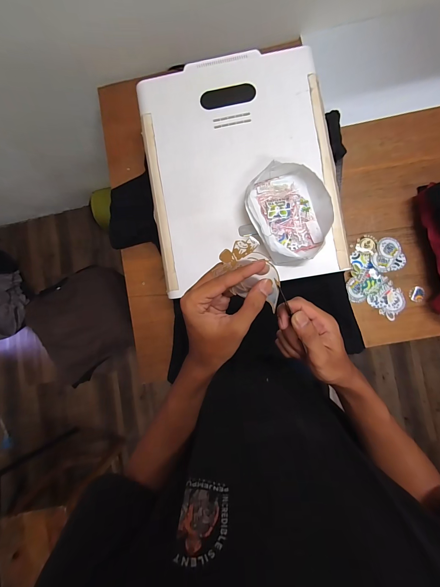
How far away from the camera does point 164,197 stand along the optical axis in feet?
1.89

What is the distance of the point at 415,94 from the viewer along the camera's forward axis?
0.77 meters

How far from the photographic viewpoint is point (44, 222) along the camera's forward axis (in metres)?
1.60

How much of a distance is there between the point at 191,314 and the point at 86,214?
1.67m

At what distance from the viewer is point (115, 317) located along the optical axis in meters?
1.07

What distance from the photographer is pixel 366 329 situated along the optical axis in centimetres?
70.4

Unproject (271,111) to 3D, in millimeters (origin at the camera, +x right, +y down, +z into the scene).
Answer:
(113, -396, 560)

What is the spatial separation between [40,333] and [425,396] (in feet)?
6.20

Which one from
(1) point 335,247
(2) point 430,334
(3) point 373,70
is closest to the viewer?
(1) point 335,247

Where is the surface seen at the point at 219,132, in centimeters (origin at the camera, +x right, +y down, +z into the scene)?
(-0.2, -35.8, 57.2)

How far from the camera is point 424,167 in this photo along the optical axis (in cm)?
71.5

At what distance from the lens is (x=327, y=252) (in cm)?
54.7

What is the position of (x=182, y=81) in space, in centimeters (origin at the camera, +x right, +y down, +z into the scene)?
(-8.4, -47.5, 57.8)

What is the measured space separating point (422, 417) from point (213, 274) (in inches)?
67.80

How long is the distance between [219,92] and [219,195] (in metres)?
0.23

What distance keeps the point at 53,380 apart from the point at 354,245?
1.74m

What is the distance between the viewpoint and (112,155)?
756 millimetres

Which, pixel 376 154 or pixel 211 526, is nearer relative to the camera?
pixel 211 526

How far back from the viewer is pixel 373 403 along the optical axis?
335 millimetres

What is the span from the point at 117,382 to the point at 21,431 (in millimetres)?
627

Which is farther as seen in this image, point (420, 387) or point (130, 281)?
point (420, 387)

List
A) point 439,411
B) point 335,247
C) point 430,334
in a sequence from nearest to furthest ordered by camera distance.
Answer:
point 335,247
point 430,334
point 439,411

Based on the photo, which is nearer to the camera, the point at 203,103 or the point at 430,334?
the point at 203,103
